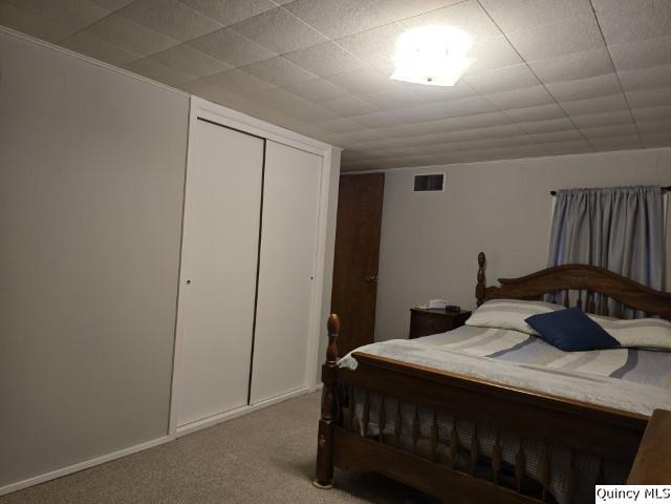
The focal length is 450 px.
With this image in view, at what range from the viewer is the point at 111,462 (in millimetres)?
2486

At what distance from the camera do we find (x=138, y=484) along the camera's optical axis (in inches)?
89.7

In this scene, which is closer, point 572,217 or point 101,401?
point 101,401

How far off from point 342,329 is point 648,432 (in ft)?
13.6

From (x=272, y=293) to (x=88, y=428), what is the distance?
154cm

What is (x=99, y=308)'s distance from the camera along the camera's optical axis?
95.4 inches

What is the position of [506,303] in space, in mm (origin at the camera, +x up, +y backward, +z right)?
(-419, -3596, 1383)

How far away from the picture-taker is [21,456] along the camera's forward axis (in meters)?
2.16

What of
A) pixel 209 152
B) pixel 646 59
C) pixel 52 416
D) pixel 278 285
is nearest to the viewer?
pixel 646 59

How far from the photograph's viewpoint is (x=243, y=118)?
10.3ft

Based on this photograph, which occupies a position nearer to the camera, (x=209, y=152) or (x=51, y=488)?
(x=51, y=488)

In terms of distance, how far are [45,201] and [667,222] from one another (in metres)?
4.08

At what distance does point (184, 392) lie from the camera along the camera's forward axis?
9.64ft

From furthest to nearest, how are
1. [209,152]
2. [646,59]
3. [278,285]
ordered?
[278,285] → [209,152] → [646,59]

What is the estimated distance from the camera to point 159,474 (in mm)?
2395

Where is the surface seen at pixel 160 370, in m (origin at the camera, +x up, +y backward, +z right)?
(-0.73, -2.76, -1.08)

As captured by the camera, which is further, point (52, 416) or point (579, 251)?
point (579, 251)

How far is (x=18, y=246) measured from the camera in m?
2.12

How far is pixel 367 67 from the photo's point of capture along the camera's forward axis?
7.14 feet

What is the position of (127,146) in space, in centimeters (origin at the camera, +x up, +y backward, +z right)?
(59, -250, -117)

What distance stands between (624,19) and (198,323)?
274 cm

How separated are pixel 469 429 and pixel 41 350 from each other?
6.83ft

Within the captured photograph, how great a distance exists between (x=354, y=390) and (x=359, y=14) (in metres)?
1.74
